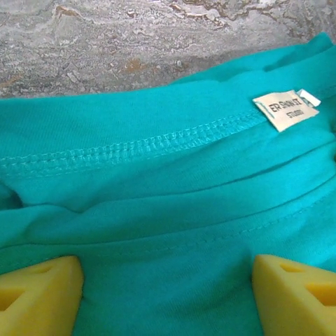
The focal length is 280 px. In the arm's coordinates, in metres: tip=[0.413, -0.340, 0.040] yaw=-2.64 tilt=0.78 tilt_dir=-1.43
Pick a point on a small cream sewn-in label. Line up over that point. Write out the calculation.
Small cream sewn-in label: pixel (284, 109)
Spot straight below the gripper: (164, 271)
Error right in the picture ≈ 0.046 m
Error up in the picture ≈ 0.061 m
Picture right, in the arm's axes = (cos(yaw), sin(yaw)) = (cos(-2.64), sin(-2.64)) = (-0.877, -0.481)
Picture up, in the arm's axes = (-sin(yaw), cos(yaw)) = (0.481, -0.877)
Move = error right · picture right + error up · picture up = 0.046 · (-0.877, -0.481) + 0.061 · (0.481, -0.877) = (-0.011, -0.076) m
Target = tip + move = (0.413, -0.340) + (-0.011, -0.076) = (0.402, -0.416) m
Distance to move = √((-0.011)² + (-0.076)²) = 0.077 m
Lined up to begin with (within 0.02 m)? 0.077 ≥ 0.02, so no
